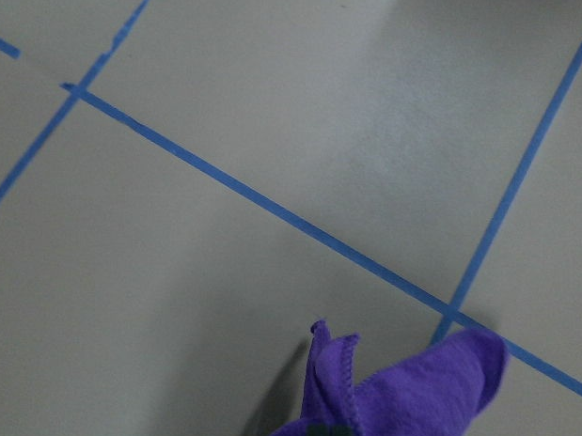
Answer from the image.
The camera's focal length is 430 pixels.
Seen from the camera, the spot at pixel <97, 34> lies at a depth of 43.0cm.
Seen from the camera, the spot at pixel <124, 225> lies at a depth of 39.5cm.
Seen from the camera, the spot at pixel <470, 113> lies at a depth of 42.4cm.
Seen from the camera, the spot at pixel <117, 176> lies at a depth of 40.3cm.
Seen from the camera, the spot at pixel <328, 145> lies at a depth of 41.4cm.
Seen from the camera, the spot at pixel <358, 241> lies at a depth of 39.7cm.
